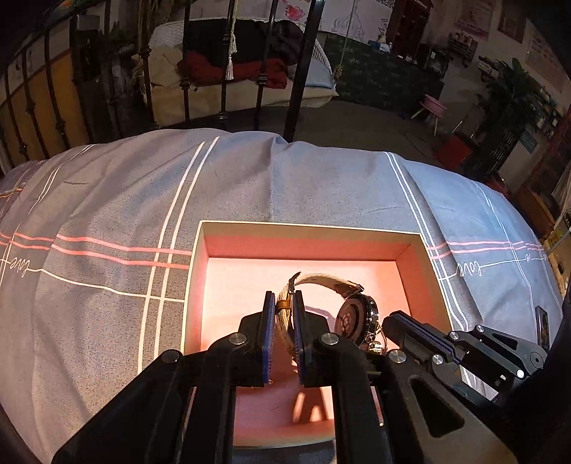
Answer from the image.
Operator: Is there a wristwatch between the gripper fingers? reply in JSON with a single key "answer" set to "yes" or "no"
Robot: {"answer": "yes"}
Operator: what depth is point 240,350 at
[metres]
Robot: 0.073 metres
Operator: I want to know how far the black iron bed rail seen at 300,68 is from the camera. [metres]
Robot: 0.512 metres
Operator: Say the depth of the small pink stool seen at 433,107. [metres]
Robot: 1.799 metres
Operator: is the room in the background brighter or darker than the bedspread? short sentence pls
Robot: The background room is darker than the bedspread.
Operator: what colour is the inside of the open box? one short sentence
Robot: The inside of the box is pink.
